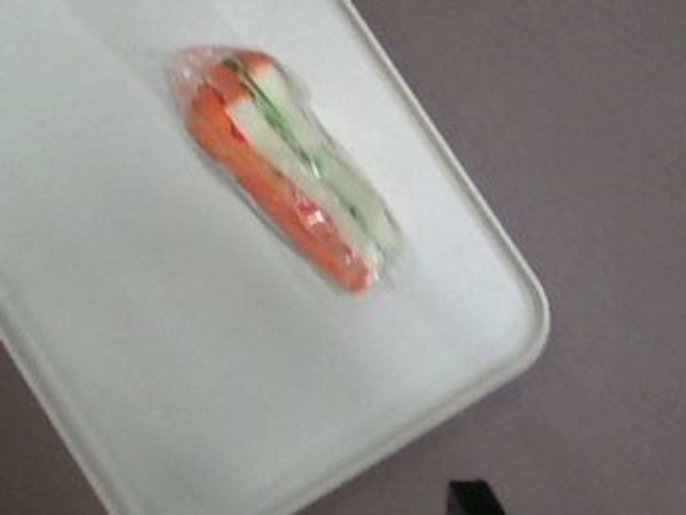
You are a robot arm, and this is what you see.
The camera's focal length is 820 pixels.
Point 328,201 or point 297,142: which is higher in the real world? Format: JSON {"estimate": "point 297,142"}
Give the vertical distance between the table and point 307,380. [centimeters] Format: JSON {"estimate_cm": 0.0}
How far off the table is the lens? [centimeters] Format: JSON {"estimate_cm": 45.3}
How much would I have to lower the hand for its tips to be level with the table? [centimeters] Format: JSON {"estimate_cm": 29.9}
